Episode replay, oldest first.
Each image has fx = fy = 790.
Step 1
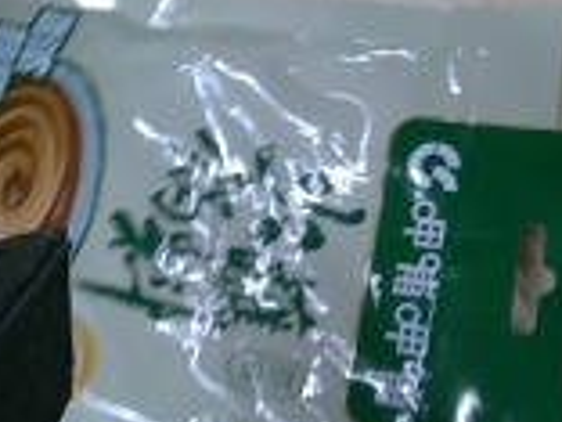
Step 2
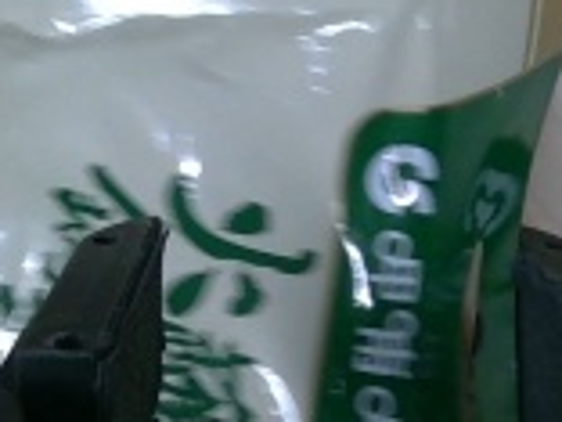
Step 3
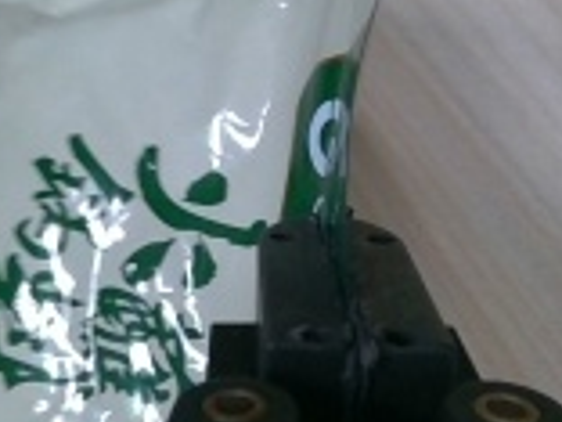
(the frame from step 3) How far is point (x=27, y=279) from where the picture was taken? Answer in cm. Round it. 15 centimeters
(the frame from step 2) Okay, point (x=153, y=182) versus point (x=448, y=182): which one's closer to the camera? point (x=448, y=182)
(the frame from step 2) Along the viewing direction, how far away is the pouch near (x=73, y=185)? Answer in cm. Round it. 15 centimeters
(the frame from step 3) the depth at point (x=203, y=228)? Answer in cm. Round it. 15 centimeters
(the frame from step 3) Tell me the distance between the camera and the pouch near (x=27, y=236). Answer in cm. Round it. 15 centimeters
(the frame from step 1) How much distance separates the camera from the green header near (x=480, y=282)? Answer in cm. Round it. 17 centimeters
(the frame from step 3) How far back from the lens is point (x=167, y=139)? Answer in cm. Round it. 16 centimeters
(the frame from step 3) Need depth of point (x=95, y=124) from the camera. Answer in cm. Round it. 16 centimeters
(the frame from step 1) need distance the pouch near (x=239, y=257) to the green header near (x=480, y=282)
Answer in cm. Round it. 5 centimeters
